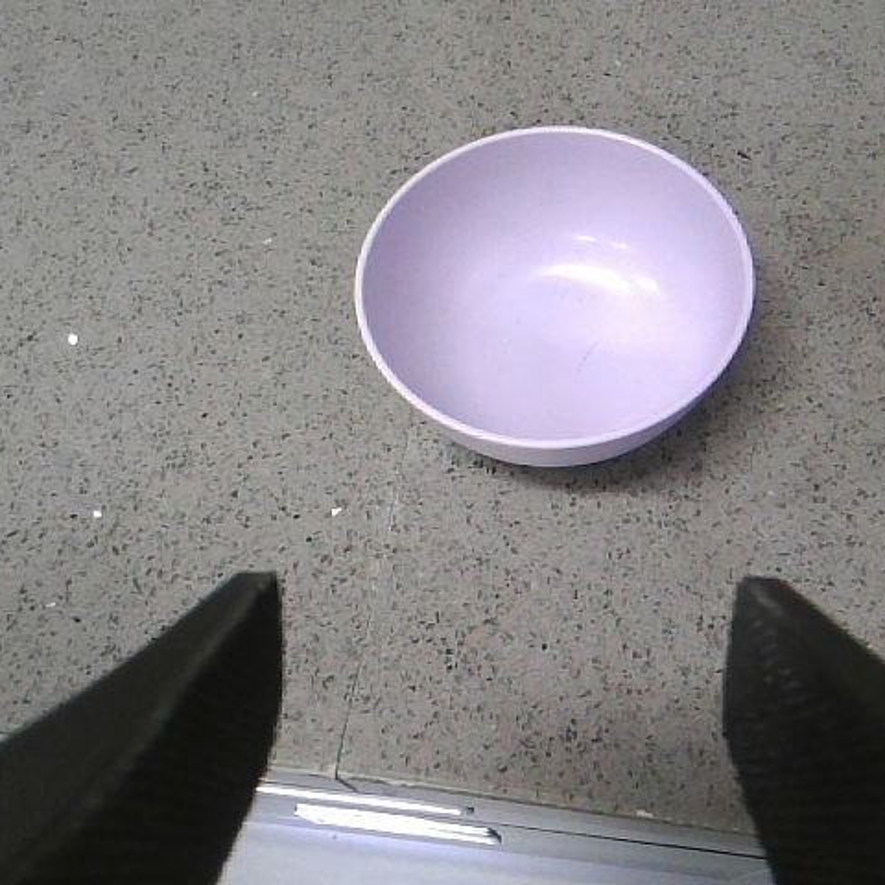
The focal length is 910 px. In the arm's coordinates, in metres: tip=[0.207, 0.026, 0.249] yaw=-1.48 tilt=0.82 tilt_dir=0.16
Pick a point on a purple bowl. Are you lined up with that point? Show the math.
Purple bowl: at (555, 281)
Spot straight below the gripper: (529, 769)
Error right in the picture ≈ 0.010 m
Error up in the picture ≈ 0.179 m
Picture right, in the arm's axes = (cos(yaw), sin(yaw)) = (cos(-1.48), sin(-1.48)) = (0.091, -0.996)
Picture up, in the arm's axes = (-sin(yaw), cos(yaw)) = (0.996, 0.091)
Move = error right × picture right + error up × picture up = 0.010 × (0.091, -0.996) + 0.179 × (0.996, 0.091) = (0.179, 0.006) m
New position = tip + move = (0.207, 0.026) + (0.179, 0.006) = (0.386, 0.032) m
Distance to move = √(0.179² + 0.006²) = 0.179 m
Lined up (within 0.02 m)? 0.179 ≥ 0.02, so no
